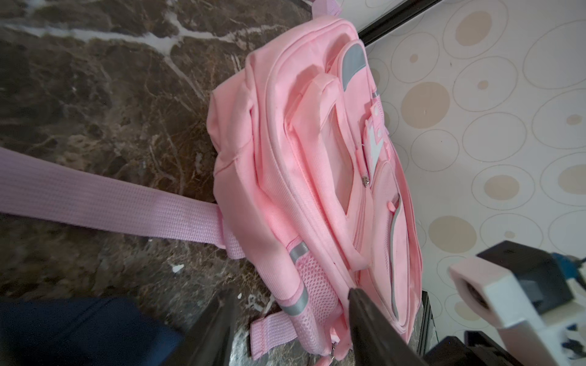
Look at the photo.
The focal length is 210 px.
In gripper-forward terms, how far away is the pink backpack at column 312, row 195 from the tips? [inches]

Approx. 2.1 in

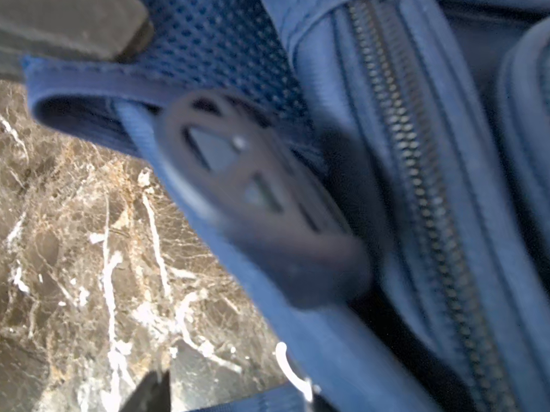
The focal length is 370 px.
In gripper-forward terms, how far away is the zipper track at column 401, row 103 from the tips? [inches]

Approx. 0.3 in

